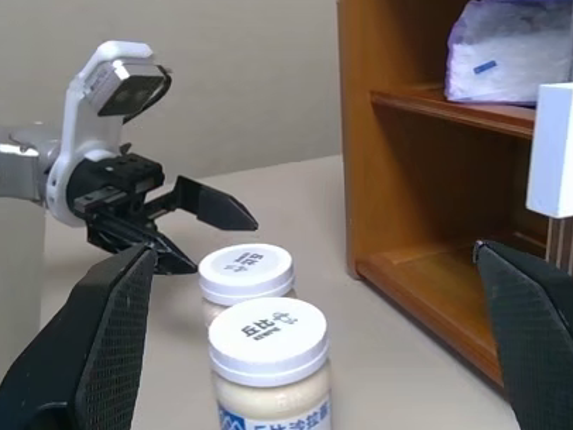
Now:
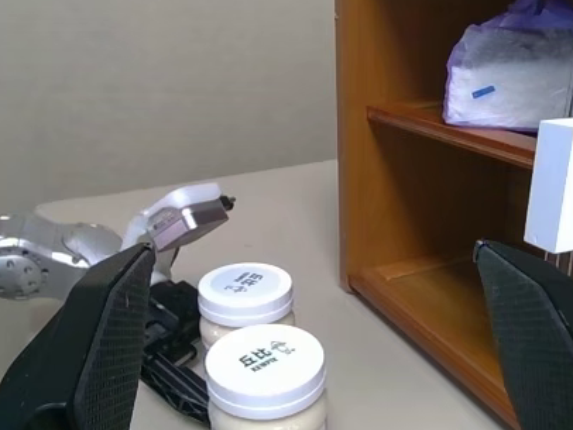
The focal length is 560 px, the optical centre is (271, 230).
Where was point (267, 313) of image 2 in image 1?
[268, 291]
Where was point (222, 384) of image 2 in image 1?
[224, 351]
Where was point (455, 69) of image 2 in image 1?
[456, 46]
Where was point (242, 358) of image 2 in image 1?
[244, 329]
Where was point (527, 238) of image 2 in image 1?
[529, 205]
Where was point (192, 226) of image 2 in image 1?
moved
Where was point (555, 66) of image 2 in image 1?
[556, 38]
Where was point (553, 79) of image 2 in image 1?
[554, 51]
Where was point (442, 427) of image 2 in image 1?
[450, 406]
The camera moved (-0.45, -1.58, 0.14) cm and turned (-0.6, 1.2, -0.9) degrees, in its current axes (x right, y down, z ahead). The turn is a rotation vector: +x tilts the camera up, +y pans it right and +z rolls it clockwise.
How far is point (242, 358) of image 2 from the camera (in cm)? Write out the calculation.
Same point in image 1: (244, 329)
Lens distortion: small
With the camera's turn undone = (244, 329) rotated by (0.6, -1.2, 0.9) degrees = (231, 323)
Parallax in y = 323 - 358 = -35 px
Pixels from centre = 323 - 230 = 93 px
Depth = (focal length × move down - pixels from centre × move ahead) / parallax = (560 × (-1.58) - 93 × 0.14) / (-35) = (-884.8 - 13.02) / (-35) = -897.82 / (-35) = 25.7 cm
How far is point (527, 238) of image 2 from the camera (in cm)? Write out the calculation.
Same point in image 1: (529, 205)
Lens distortion: small
With the camera's turn undone = (529, 205) rotated by (0.6, -1.2, 0.9) degrees = (515, 203)
Parallax in y = 203 - 238 = -35 px
Pixels from centre = 203 - 230 = -27 px
Depth = (focal length × move down - pixels from centre × move ahead) / parallax = (560 × (-1.58) - (-27) × 0.14) / (-35) = (-884.8 - (-3.78)) / (-35) = -881.02 / (-35) = 25.2 cm
